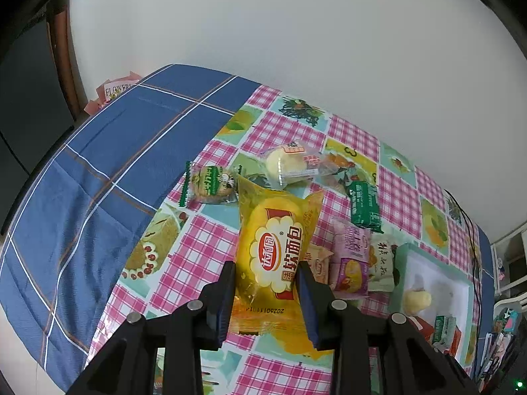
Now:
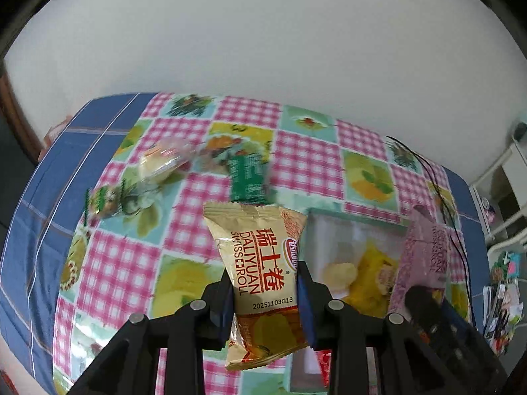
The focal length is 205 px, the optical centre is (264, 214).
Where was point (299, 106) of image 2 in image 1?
[390, 145]
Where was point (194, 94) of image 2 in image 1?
[303, 100]
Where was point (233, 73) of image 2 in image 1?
[345, 95]
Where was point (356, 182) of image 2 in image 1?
[427, 227]
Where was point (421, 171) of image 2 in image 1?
[463, 226]
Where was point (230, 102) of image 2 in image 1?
[339, 123]
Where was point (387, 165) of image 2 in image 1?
[445, 217]
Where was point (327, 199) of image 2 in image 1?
[411, 237]
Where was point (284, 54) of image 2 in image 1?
[395, 96]
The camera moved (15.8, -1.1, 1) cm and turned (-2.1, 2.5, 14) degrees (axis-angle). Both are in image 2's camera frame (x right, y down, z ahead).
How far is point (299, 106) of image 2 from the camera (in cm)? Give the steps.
Match in image 1: (390, 145)
Lens distortion: too large to triangulate
Depth by eye ≈ 39.9 cm
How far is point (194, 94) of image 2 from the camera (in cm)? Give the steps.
Match in image 1: (303, 100)
Lens distortion: too large to triangulate
Depth by eye ≈ 37.9 cm
